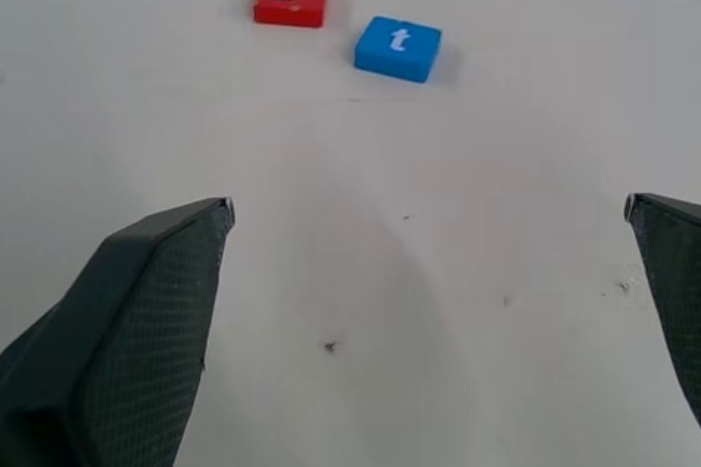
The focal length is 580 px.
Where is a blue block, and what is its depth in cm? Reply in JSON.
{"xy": [393, 47], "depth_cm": 24.4}
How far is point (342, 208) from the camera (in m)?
0.19
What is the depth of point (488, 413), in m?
0.14
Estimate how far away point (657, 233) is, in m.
0.10
